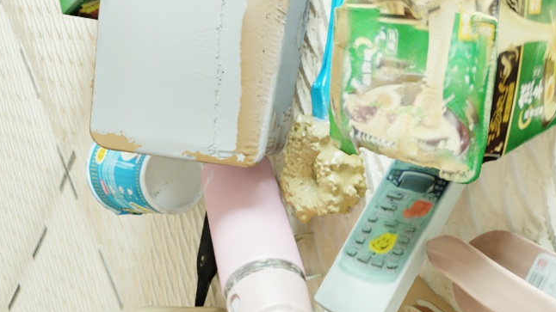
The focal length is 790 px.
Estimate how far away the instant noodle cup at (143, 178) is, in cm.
77.3
